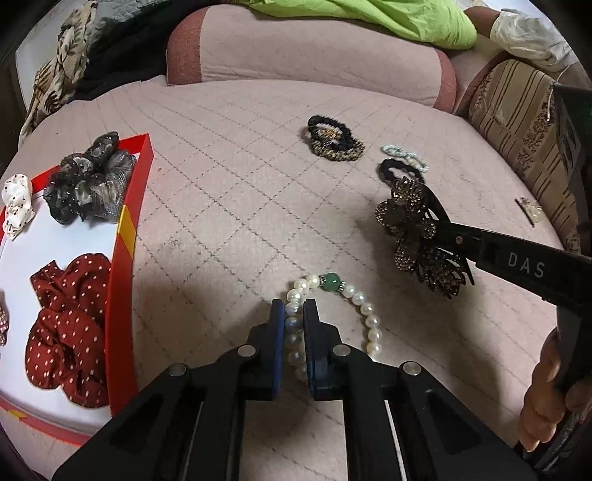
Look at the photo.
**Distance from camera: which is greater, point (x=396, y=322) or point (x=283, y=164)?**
Comparing point (x=283, y=164) and point (x=396, y=322), the more distant object is point (x=283, y=164).

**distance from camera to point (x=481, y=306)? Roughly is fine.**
Along the camera's viewing axis, point (x=481, y=306) is 6 inches out.

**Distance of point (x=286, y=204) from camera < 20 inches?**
yep

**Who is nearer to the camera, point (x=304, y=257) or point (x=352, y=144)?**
Between point (x=304, y=257) and point (x=352, y=144), the lens is nearest to point (x=304, y=257).

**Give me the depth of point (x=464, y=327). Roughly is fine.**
Relative to the camera, point (x=464, y=327) sits at a depth of 5 inches.

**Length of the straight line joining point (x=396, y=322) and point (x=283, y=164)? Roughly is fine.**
The 3D distance between point (x=396, y=322) and point (x=283, y=164) comes to 7 inches.

